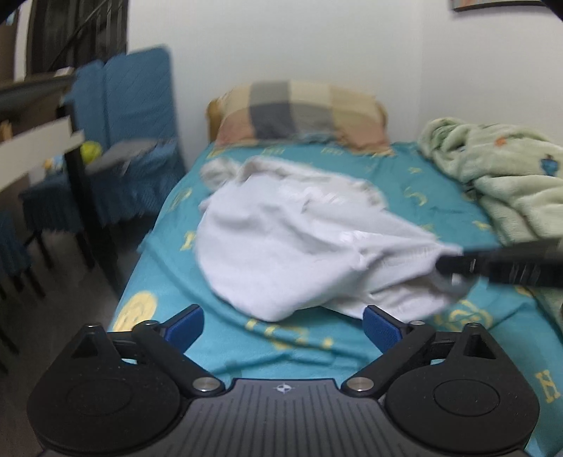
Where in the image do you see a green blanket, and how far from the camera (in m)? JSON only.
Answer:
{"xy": [507, 183], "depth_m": 0.381}

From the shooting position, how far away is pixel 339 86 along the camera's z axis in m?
1.01

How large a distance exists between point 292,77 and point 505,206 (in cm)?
106.4

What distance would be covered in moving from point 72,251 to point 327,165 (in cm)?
131.3

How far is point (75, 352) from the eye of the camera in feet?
0.21

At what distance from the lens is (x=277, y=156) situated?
30.48 inches

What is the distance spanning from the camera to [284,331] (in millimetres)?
233

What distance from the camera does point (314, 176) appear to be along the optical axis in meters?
0.42

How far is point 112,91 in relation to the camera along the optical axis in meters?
0.90

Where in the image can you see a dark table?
(29, 89)

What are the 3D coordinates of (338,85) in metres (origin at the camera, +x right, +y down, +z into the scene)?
(0.259, -0.776, 1.092)

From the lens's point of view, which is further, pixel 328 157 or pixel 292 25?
pixel 292 25

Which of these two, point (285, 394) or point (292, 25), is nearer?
point (285, 394)

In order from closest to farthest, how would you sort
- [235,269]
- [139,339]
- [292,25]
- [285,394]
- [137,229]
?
[285,394], [139,339], [235,269], [292,25], [137,229]

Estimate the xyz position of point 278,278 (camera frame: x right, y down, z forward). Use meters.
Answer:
(-0.007, 0.033, 0.260)

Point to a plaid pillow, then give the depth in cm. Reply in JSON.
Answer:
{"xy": [299, 112], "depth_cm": 93.6}

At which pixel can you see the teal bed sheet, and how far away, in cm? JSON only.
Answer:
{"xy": [316, 337], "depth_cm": 22.3}

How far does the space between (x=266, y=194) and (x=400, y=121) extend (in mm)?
1249

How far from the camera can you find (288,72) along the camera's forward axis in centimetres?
104.6

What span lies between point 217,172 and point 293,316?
336mm

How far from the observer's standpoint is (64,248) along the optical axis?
1.07 meters

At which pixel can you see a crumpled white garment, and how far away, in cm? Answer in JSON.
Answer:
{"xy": [289, 246], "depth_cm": 27.6}
